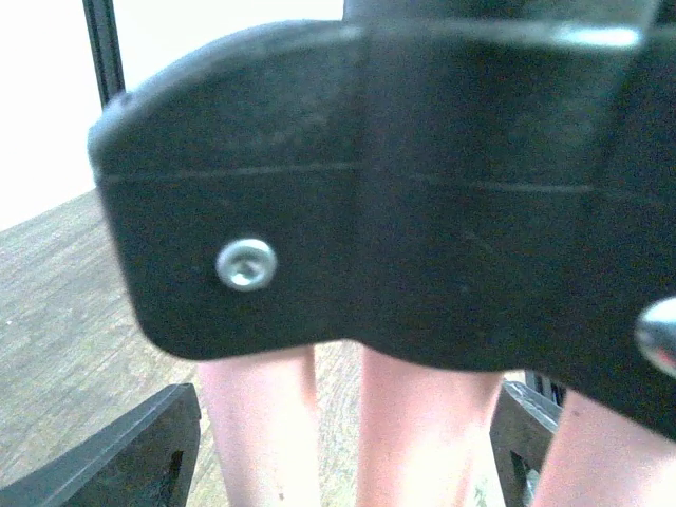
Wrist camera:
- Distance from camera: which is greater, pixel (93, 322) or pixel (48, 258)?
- Pixel (48, 258) lies farther out.
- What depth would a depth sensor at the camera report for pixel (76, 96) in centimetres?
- Somewhere near 62.7 cm.
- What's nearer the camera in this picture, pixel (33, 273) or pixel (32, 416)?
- It looks like pixel (32, 416) is nearer.
